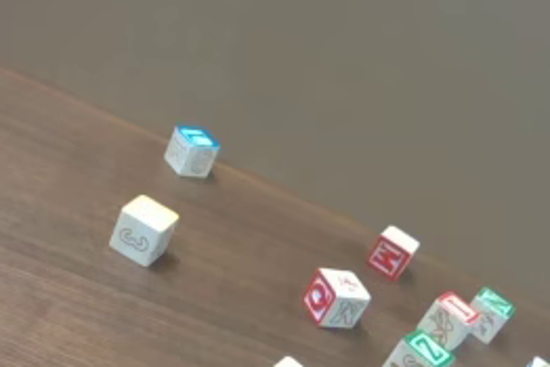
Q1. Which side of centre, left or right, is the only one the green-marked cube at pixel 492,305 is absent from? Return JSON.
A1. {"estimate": "left"}

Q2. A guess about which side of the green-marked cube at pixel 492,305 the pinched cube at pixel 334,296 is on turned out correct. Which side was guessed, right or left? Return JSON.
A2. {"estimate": "left"}

